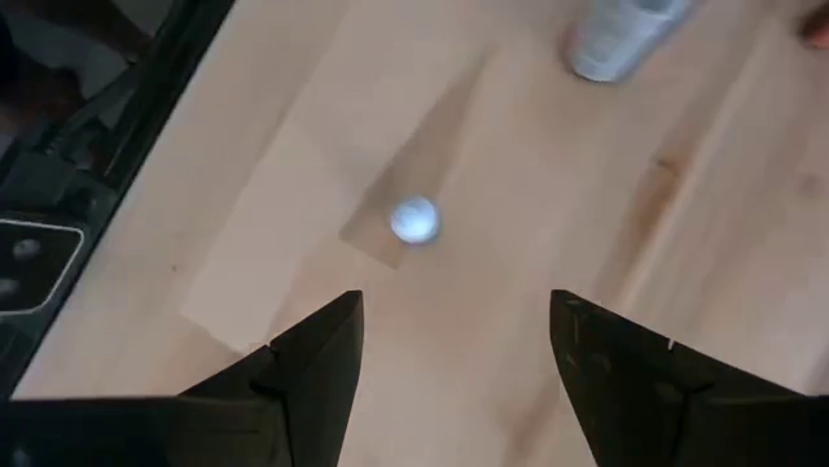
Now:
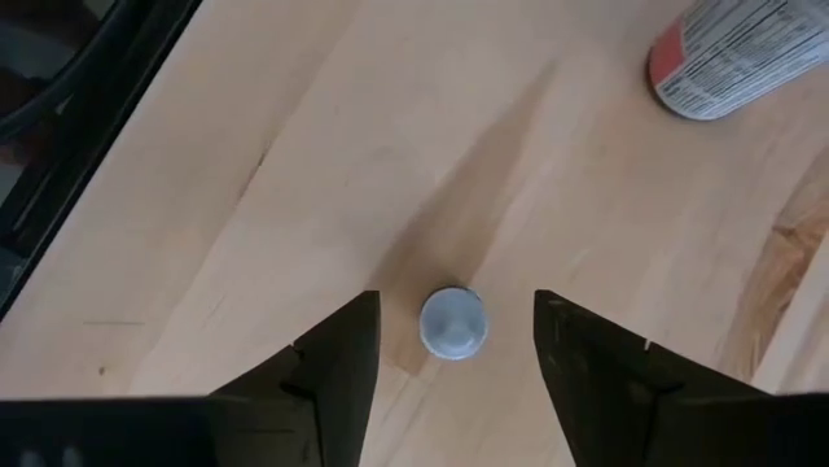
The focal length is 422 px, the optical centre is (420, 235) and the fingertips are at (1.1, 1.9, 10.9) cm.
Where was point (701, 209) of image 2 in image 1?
[600, 147]
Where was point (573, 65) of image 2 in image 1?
[506, 47]
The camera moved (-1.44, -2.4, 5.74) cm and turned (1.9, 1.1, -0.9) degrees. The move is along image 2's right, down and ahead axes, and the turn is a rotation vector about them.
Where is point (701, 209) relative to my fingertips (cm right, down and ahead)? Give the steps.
In image 1: (600, 147)
Lens distortion: small
Corrected for the turn = (600, 147) rotated by (-1.9, -1.1, 0.9) degrees = (591, 165)
Parallax in x = 591 - 701 = -110 px
Pixels from centre = 591 - 420 = 171 px
Depth = (focal length * move right - pixels from centre * move ahead) / parallax = (422 * (-1.44) - 171 * 5.74) / (-110) = (-607.68 - 981.54) / (-110) = -1589.22 / (-110) = 14.4 cm
Right of the camera = (x - centre x) * depth / focal length = (701 - 420) * 14.4 / 422 = 9.6 cm
Down from the camera = (y - centre y) * depth / focal length = (209 - 235) * 14.4 / 422 = -0.9 cm
From the fingertips = (right, down, depth) - fingertips = (9.6, -0.9, 14.4) - (1.1, 1.9, 10.9) = (8.5, -2.8, 3.5) cm
Would the fingertips close on that exact spot? no
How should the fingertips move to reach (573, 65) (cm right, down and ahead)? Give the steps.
In image 1: (506, 47)
Lens distortion: small
Corrected for the turn = (506, 47) rotated by (-1.9, -1.1, 0.9) degrees = (499, 65)
Parallax in x = 499 - 573 = -74 px
Pixels from centre = 499 - 420 = 79 px
Depth = (focal length * move right - pixels from centre * move ahead) / parallax = (422 * (-1.44) - 79 * 5.74) / (-74) = (-607.68 - 453.46) / (-74) = -1061.14 / (-74) = 14.3 cm
Right of the camera = (x - centre x) * depth / focal length = (573 - 420) * 14.3 / 422 = 5.2 cm
Down from the camera = (y - centre y) * depth / focal length = (65 - 235) * 14.3 / 422 = -5.8 cm
From the fingertips = (right, down, depth) - fingertips = (5.2, -5.8, 14.3) - (1.1, 1.9, 10.9) = (4.1, -7.7, 3.4) cm
Would the fingertips close on that exact spot? no
